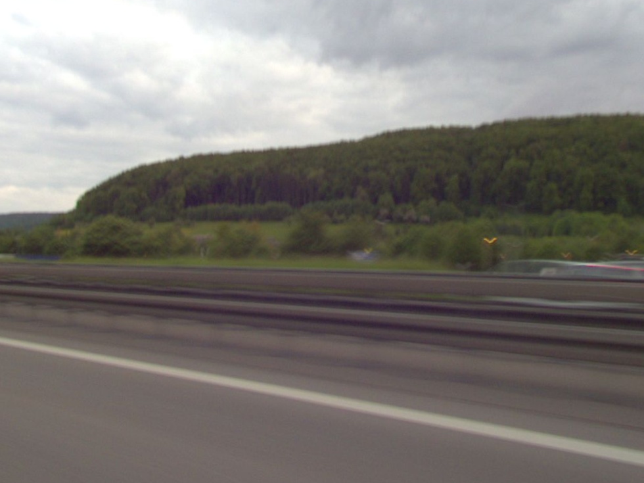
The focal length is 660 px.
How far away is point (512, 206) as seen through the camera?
41.3 metres

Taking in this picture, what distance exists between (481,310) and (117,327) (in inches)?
274

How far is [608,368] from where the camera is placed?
6.20 meters

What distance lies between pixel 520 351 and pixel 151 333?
712 cm

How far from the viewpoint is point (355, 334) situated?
7721 millimetres

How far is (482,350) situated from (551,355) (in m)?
0.67

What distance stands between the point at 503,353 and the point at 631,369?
1123 millimetres

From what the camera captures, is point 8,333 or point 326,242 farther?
point 326,242

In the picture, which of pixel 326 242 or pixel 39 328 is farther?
pixel 326 242

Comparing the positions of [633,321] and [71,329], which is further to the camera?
[71,329]

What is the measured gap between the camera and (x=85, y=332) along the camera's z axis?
1148 centimetres

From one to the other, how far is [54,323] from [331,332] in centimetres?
796

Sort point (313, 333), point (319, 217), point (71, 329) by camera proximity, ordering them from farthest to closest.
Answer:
1. point (319, 217)
2. point (71, 329)
3. point (313, 333)

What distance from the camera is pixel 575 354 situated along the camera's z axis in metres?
6.37

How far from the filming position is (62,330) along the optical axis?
12245 mm

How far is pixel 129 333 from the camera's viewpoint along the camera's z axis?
11803 millimetres

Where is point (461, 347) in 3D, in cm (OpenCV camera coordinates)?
(143, 107, 697)

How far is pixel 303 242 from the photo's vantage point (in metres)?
79.0

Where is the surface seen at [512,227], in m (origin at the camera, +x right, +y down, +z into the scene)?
(11.62, -0.87, 41.52)

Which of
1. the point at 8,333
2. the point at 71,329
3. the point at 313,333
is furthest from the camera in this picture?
the point at 71,329

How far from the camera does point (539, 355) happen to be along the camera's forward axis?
646cm

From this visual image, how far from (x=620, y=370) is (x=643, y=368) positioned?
189mm

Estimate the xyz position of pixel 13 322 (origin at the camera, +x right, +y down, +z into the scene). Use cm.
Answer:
(-660, 170, 1350)
